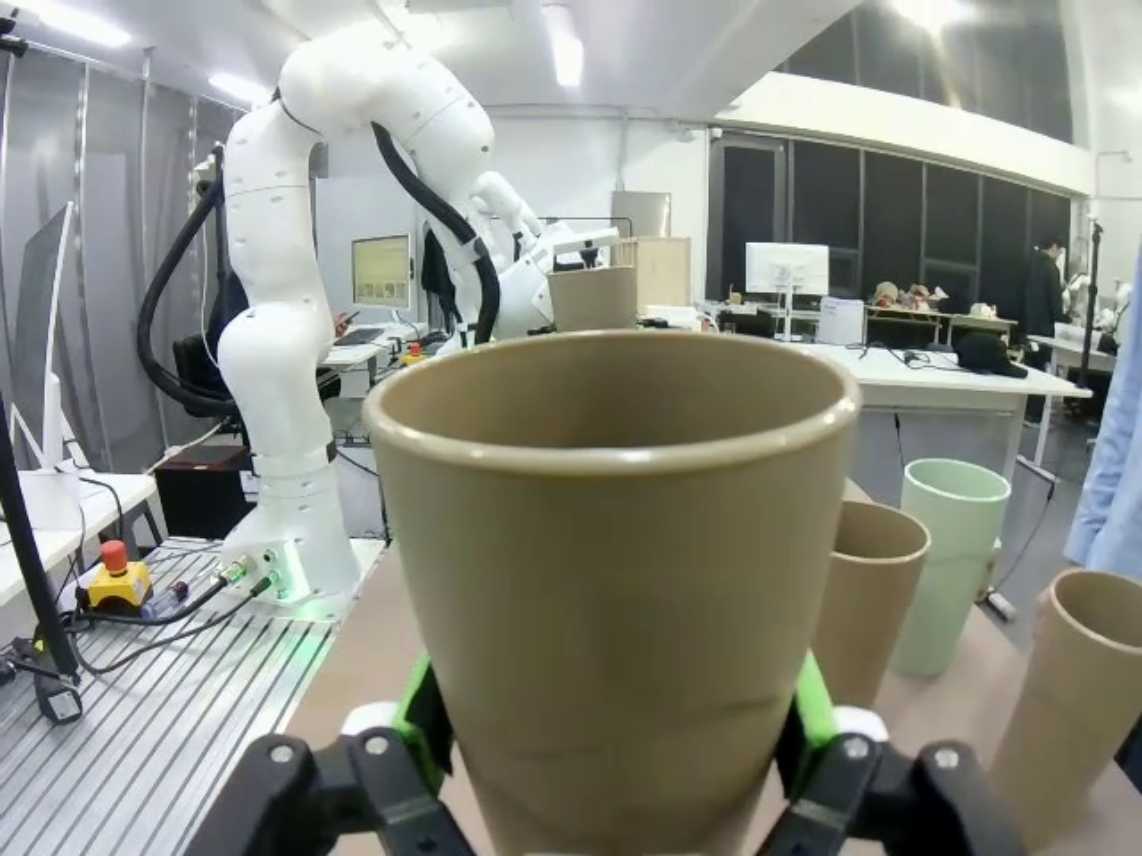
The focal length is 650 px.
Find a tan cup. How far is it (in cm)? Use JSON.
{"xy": [616, 655], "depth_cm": 7.7}
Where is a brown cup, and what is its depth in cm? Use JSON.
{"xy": [882, 543], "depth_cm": 36.3}
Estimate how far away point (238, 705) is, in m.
0.583
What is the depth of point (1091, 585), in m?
0.268
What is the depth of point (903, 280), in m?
5.860
